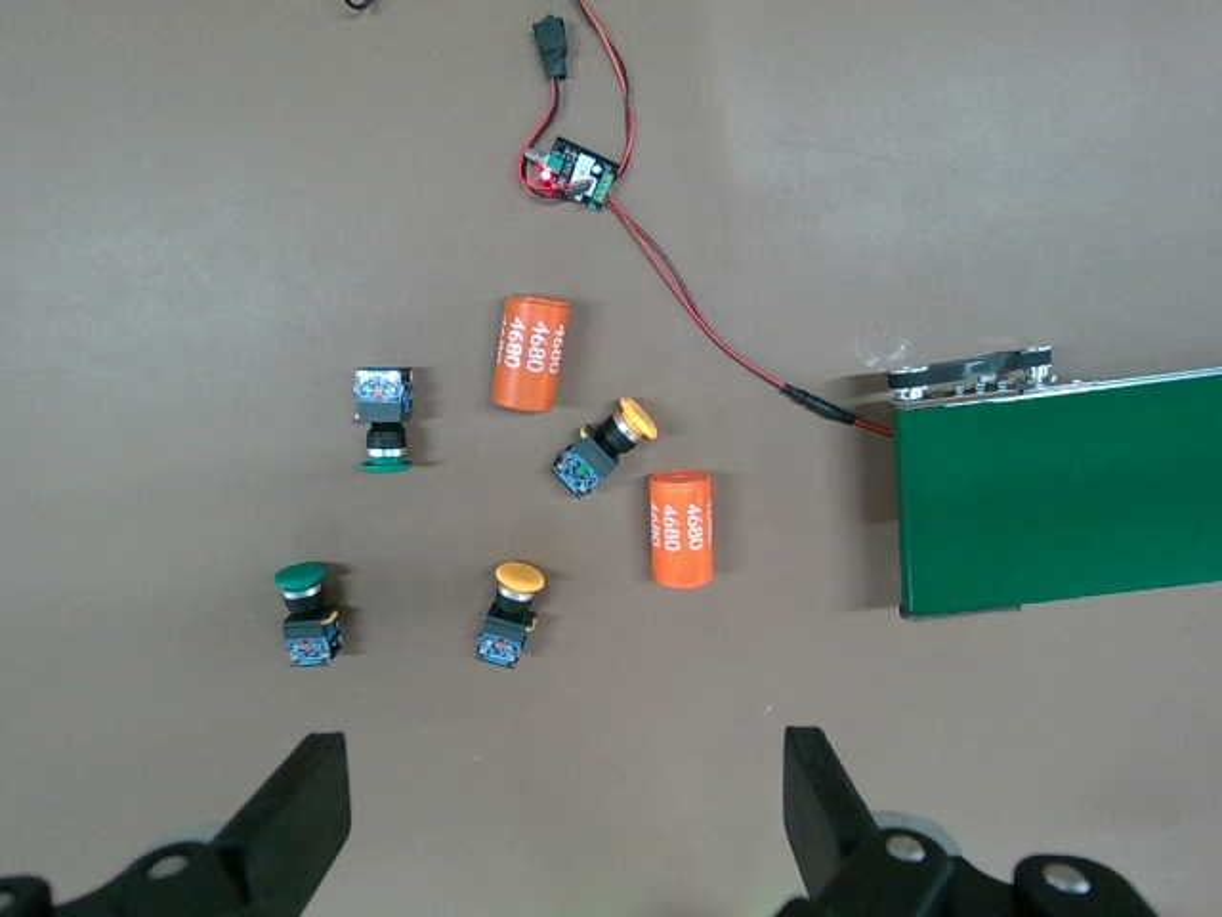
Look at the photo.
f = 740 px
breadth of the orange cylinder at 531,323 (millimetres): 43
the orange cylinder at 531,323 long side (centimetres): 8.2
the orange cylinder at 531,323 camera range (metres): 0.519
